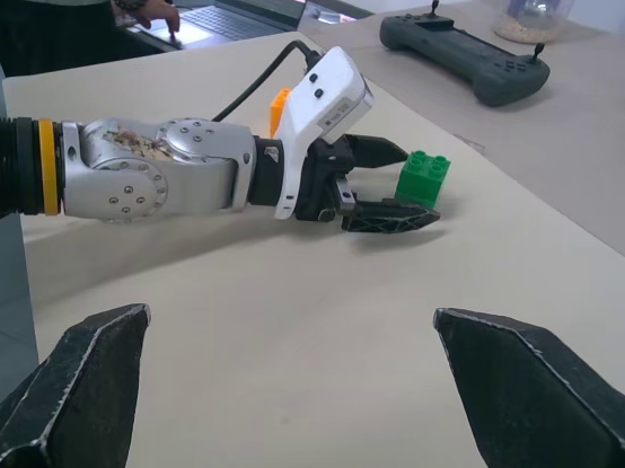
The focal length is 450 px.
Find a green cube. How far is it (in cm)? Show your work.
Location: (422, 176)
Endpoints: (400, 171), (442, 184)
Size in the image = √((442 − 400)² + (184 − 171)²) = 44 px
Actual size ≈ 3.0 cm
Distance from the camera = focal length × actual size ÷ size in the image = 450 × 3.0 ÷ 44 = 30.7 cm
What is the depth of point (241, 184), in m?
0.295
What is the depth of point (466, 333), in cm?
8.9
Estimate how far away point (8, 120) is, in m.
0.254
